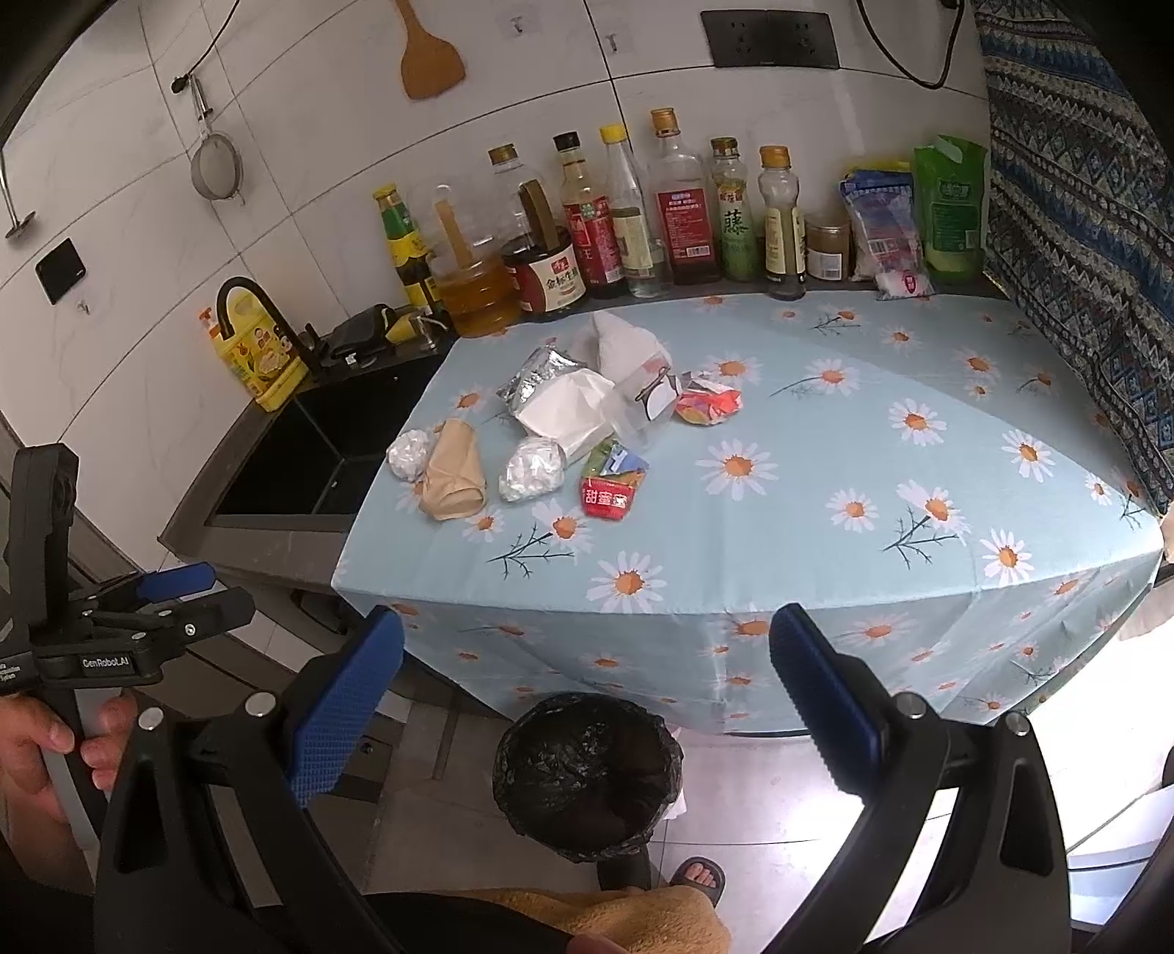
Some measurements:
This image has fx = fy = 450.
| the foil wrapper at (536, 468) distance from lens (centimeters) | 36.0 |
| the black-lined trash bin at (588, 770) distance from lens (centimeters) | 62.5 |
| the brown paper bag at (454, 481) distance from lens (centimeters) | 36.7 |
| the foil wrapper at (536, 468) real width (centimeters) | 4.9 |
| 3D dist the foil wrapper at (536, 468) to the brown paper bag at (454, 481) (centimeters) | 7.1 |
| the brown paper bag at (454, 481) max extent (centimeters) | 9.1 |
